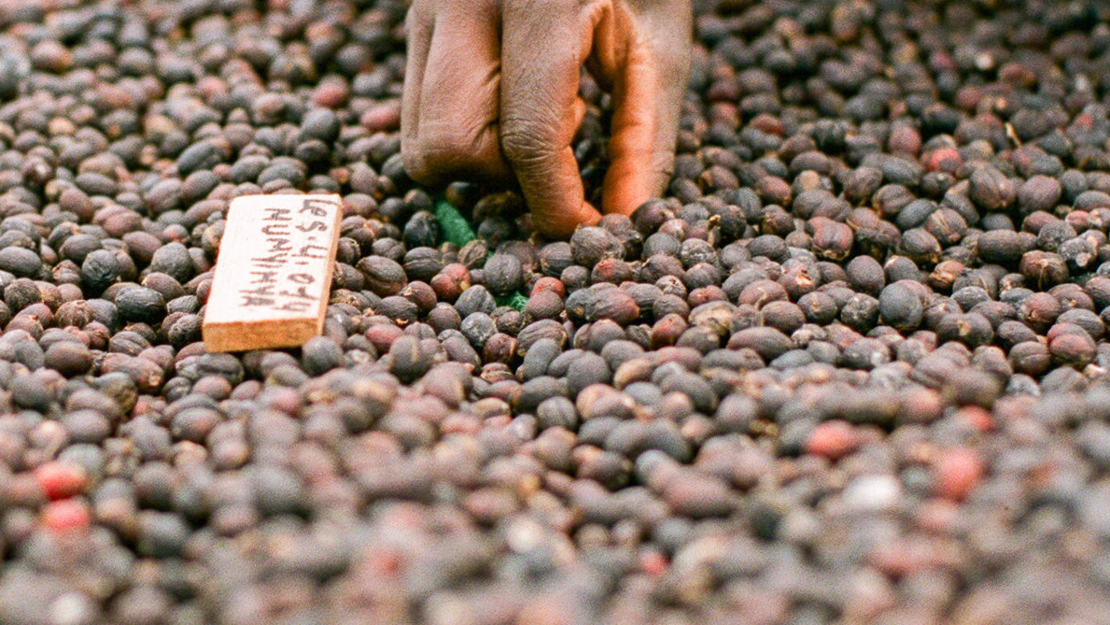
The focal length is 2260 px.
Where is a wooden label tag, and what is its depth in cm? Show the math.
Pixel: (272, 272)
Opposite edges: (234, 351), (309, 197)
Size in pixels = √((309 − 234)² + (351 − 197)²) = 171 px
Physical size ≈ 6.0 cm
Distance from the camera = focal length × physical size ÷ size in pixels = 2260 × 6.0 ÷ 171 = 79.3 cm
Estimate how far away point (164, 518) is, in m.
0.671
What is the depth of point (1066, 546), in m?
0.617
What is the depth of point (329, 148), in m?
0.899
